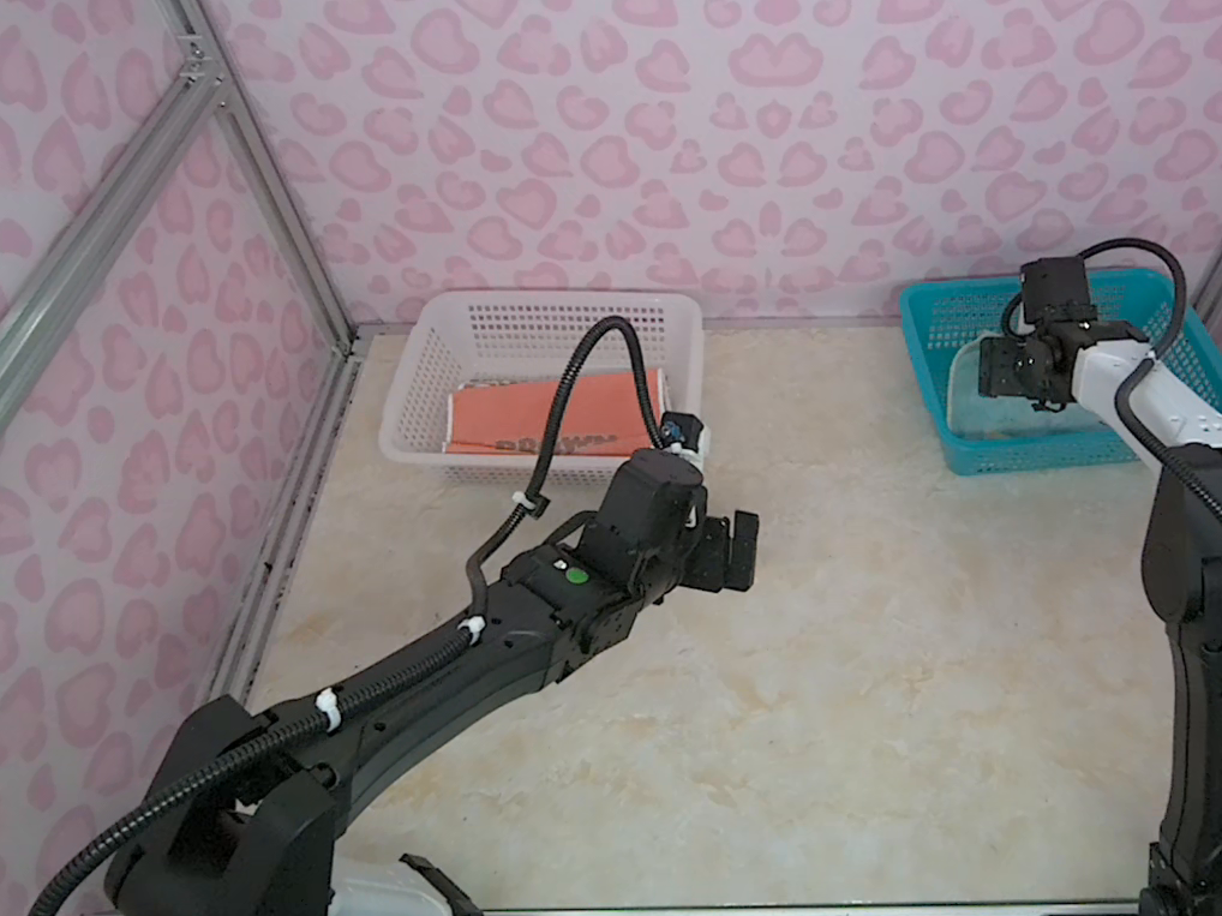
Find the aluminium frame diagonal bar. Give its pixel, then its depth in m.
(192, 89), 0.904 m
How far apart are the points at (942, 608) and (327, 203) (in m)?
0.876
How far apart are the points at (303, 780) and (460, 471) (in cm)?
60.1
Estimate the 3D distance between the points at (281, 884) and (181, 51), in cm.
85.0
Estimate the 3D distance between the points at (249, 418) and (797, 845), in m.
0.777
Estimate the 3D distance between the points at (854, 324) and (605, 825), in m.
0.705
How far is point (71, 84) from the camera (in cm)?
77.9
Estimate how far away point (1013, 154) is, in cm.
107.1
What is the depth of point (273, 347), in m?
1.120
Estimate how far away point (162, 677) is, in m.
0.894
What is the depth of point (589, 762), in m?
0.863
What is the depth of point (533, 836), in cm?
82.2
